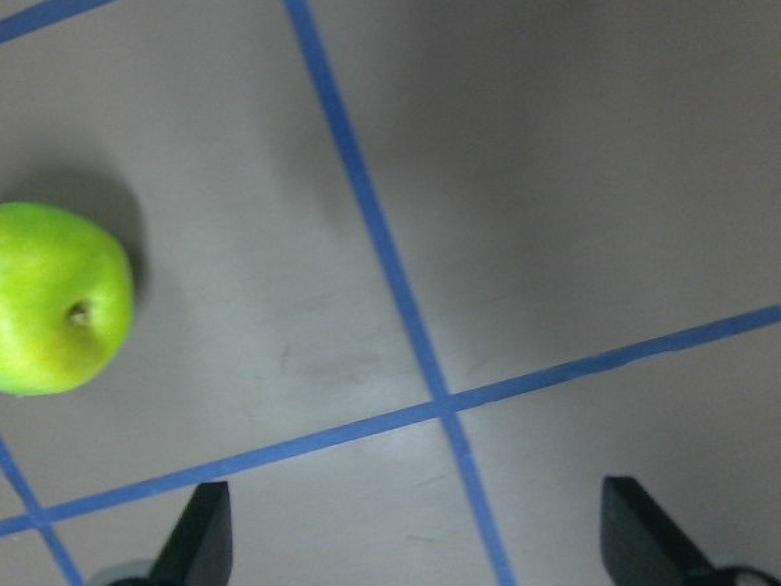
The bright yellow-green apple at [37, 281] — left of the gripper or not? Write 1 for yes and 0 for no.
1
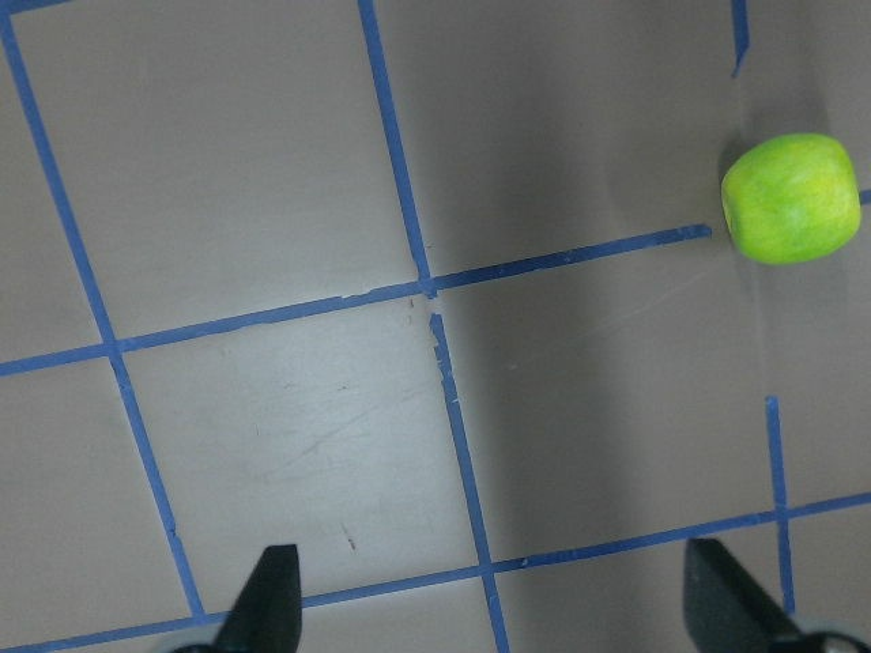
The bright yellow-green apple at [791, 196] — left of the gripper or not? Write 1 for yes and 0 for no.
0
